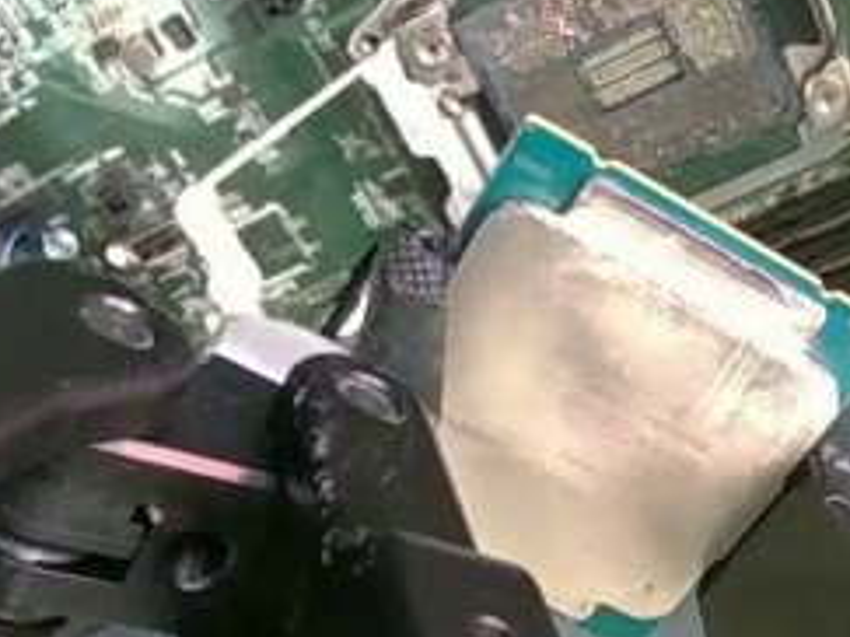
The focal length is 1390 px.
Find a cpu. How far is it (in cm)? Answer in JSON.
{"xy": [641, 400], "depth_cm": 14.4}
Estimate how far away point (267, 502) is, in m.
0.110
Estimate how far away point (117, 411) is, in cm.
9.9
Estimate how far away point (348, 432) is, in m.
0.109
